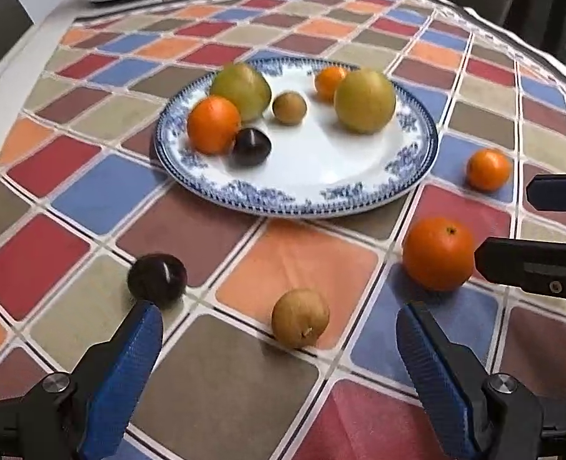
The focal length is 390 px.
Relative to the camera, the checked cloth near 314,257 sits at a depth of 21.4 cm.
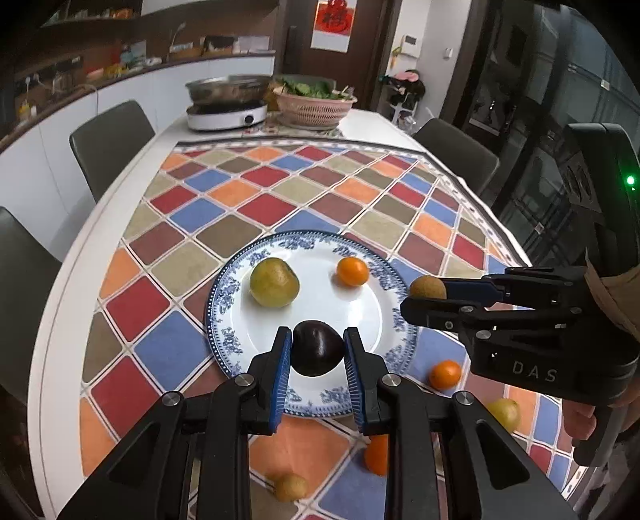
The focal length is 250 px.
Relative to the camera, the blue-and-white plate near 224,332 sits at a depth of 21.3 cm.
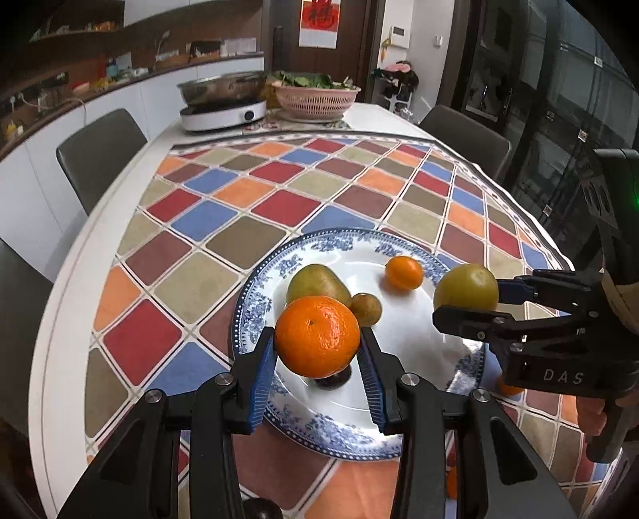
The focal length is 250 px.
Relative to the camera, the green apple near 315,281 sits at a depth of 17.2 cm.
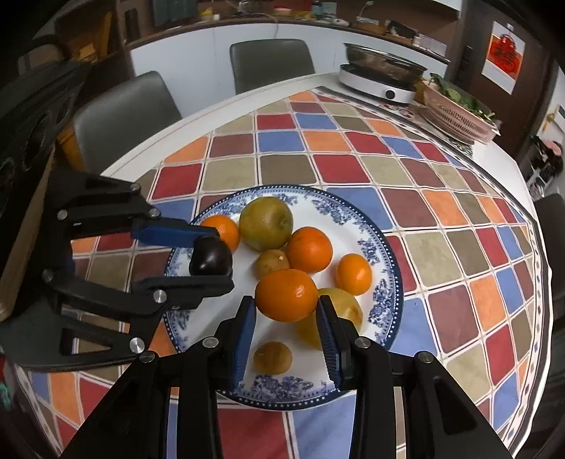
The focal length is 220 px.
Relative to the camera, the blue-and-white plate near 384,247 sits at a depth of 20.0 cm.
